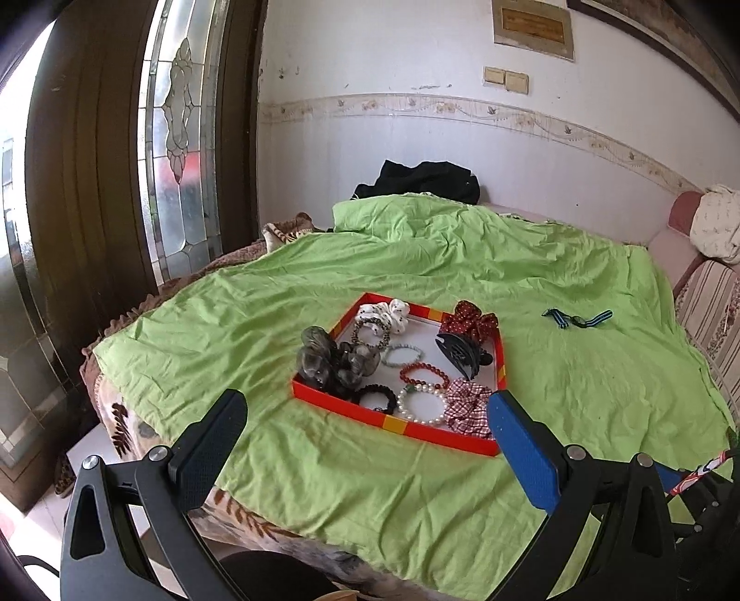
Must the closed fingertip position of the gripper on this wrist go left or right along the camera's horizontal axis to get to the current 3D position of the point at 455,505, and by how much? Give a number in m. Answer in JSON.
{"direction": "right", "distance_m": 0.085}

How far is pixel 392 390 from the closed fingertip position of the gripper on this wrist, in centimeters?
24.1

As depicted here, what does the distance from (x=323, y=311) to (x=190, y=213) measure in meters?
0.799

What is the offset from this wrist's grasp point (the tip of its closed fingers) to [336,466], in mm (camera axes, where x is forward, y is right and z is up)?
(119, -32, -121)

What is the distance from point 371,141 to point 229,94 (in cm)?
63.8

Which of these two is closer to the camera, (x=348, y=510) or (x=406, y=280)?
(x=348, y=510)

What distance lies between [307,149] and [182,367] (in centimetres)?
107.4

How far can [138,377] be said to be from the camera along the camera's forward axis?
315 millimetres

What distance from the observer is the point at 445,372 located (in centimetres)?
39.6

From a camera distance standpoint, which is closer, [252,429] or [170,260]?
[252,429]

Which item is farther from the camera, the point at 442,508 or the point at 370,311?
the point at 370,311

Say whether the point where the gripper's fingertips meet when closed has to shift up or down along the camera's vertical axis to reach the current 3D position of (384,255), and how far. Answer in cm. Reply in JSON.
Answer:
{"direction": "up", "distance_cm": 16.7}

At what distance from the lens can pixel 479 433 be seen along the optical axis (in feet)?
0.941

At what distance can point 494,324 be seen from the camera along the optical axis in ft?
1.479

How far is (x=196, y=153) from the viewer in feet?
2.646

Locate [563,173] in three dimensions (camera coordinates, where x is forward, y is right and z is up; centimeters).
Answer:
(76.4, 70.9, 49.3)

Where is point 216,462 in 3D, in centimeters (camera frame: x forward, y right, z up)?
(7.5, -5.1, -5.2)

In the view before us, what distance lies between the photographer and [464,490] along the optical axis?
233 millimetres

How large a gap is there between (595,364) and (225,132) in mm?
1403

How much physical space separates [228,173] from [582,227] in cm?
142.9

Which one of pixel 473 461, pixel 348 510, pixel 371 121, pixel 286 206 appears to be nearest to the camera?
pixel 348 510

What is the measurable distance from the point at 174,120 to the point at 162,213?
34.3 cm

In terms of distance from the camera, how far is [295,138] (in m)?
1.071

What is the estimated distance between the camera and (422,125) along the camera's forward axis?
884 mm

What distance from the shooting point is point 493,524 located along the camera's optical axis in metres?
0.201

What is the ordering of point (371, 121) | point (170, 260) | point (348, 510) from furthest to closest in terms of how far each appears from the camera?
1. point (371, 121)
2. point (170, 260)
3. point (348, 510)

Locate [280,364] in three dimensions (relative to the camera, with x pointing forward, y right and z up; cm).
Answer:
(37.8, -12.3, -7.8)
